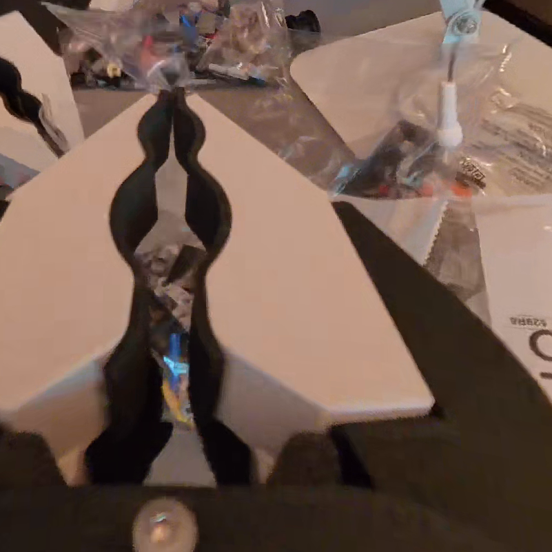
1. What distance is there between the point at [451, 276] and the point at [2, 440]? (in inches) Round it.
9 in.
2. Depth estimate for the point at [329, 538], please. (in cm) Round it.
6 cm.
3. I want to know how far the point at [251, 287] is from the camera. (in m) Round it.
0.08 m.
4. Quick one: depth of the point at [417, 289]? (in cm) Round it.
9 cm.
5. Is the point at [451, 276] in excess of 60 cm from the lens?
No.
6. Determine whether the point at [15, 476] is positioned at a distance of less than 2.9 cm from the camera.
No.
